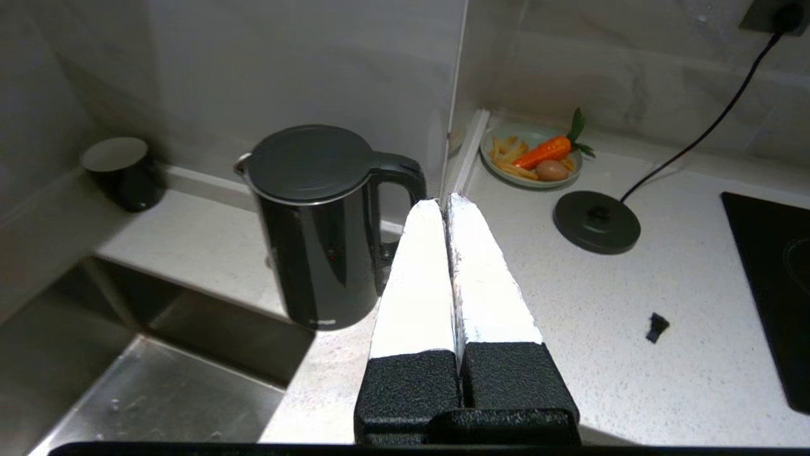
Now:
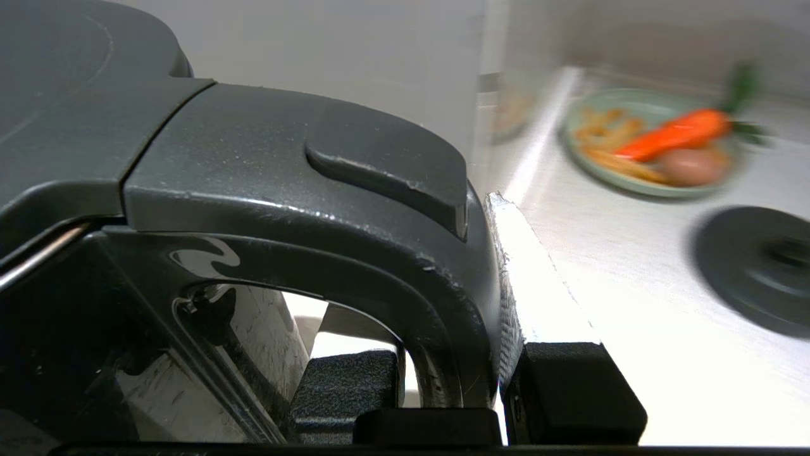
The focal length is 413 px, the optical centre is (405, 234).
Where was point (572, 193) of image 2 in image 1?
[489, 188]
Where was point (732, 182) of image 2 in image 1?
[575, 178]
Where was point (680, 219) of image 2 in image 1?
[547, 200]
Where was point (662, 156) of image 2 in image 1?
[538, 164]
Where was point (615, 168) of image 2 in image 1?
[511, 173]
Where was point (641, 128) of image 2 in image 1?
[526, 148]
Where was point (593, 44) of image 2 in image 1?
[495, 95]
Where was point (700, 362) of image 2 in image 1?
[557, 269]
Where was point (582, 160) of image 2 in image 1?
[493, 168]
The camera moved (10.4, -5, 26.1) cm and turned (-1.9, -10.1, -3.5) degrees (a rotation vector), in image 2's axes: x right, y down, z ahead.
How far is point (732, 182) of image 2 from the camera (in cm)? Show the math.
Match in image 1: (575, 178)
Lens distortion: small
Without the rotation = (575, 178) rotated by (1.9, 10.1, 3.5) degrees = (673, 172)
Disparity in x = 673 − 732 = -59 px
Pixels from centre = 673 − 405 = 268 px
Depth = (focal length × move right − pixels from centre × move ahead) ÷ disparity = (413 × 10.4 − 268 × 26.1) ÷ (-59) = (4295.2 − 6994.8) ÷ (-59) = -2699.6 ÷ (-59) = 45.8 cm
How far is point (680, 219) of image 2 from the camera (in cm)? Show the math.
Match in image 1: (547, 200)
Lens distortion: small
Without the rotation = (547, 200) rotated by (1.9, 10.1, 3.5) degrees = (638, 195)
Disparity in x = 638 − 680 = -42 px
Pixels from centre = 638 − 405 = 233 px
Depth = (focal length × move right − pixels from centre × move ahead) ÷ disparity = (413 × 10.4 − 233 × 26.1) ÷ (-42) = (4295.2 − 6081.3) ÷ (-42) = -1786.1 ÷ (-42) = 42.5 cm
